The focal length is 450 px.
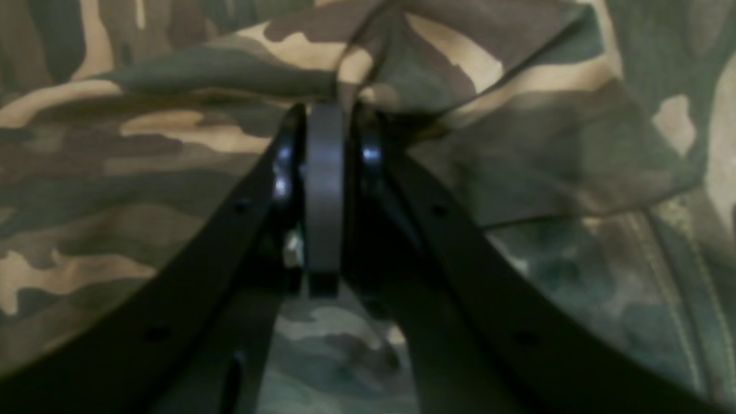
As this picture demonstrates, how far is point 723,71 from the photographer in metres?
0.113

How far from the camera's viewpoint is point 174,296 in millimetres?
62

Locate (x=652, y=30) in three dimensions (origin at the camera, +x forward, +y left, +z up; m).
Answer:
(0.114, -0.071, 0.045)

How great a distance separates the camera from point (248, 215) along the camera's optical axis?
0.262 feet

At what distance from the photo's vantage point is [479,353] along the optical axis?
0.061m

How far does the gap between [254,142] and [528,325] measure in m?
0.089

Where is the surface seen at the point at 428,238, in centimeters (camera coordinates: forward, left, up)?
(7.6, -1.0, -0.5)

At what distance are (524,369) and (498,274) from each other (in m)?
0.017

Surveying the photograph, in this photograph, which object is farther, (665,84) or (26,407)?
(665,84)

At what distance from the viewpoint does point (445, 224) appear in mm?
79

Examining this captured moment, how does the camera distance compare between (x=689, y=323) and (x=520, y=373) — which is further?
(x=689, y=323)

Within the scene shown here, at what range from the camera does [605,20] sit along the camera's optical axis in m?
0.112

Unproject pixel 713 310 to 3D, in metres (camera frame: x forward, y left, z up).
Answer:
(0.116, -0.084, -0.025)

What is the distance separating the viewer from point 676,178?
0.116 meters

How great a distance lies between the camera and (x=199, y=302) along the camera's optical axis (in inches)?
2.41

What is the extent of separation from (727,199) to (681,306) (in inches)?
1.20

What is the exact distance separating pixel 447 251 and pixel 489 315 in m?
0.014

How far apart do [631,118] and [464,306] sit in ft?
0.264

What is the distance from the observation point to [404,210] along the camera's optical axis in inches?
3.35

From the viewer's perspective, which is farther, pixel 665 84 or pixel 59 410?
pixel 665 84
